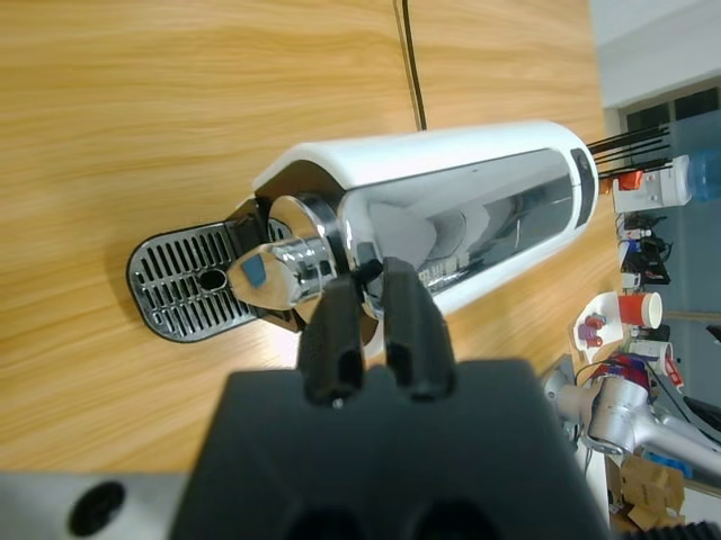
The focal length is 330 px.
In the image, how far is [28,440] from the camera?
0.218 metres

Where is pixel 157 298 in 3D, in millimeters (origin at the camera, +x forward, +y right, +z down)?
(240, -151, 5)

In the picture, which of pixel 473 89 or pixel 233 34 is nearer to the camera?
pixel 233 34

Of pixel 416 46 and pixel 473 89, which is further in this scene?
pixel 473 89

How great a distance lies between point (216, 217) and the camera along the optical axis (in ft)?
0.930

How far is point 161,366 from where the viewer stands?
0.869 ft

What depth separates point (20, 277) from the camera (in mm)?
214

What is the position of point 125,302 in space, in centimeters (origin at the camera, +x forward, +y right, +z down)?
(24.9, -18.1, 0.8)

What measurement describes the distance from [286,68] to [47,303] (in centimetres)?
27.5

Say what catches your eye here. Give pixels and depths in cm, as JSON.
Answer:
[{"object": "drip tray", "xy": [186, 281], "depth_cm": 25.0}]

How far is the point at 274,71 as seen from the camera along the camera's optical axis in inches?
12.02

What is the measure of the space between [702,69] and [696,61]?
1.32 inches

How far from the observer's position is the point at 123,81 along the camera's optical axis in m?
0.240

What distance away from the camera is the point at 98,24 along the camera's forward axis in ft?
0.749

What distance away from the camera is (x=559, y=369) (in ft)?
2.031

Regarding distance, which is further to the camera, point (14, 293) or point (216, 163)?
point (216, 163)

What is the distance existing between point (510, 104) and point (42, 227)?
0.602 m

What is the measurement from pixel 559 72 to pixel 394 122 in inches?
17.73
